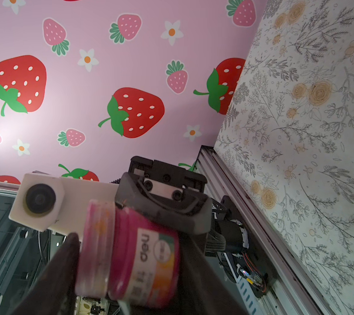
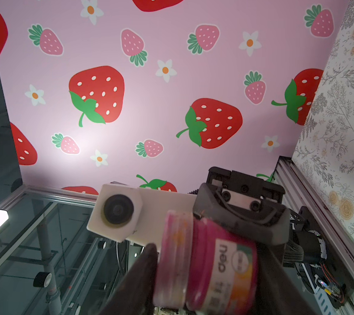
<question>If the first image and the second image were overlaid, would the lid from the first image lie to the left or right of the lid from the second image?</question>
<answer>Left.</answer>
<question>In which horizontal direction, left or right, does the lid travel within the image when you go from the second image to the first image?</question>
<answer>Left.</answer>
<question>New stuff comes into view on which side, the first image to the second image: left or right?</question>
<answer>Left.</answer>
